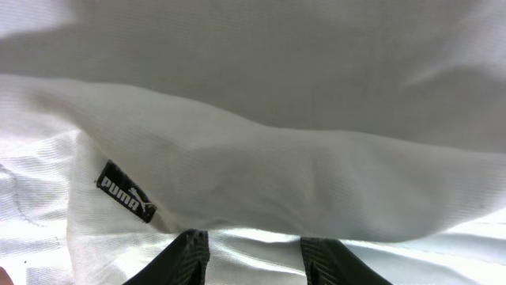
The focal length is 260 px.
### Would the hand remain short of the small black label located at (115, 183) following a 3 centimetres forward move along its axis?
Nope.

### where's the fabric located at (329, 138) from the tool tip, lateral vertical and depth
Right 2.7 centimetres, up 3.5 centimetres, forward 0.9 centimetres.

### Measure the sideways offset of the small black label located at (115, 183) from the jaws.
Left 5.3 centimetres.

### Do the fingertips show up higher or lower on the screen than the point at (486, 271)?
Higher.

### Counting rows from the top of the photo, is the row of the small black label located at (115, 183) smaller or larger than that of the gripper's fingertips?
Smaller.

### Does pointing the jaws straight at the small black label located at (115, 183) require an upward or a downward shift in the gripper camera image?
Up.

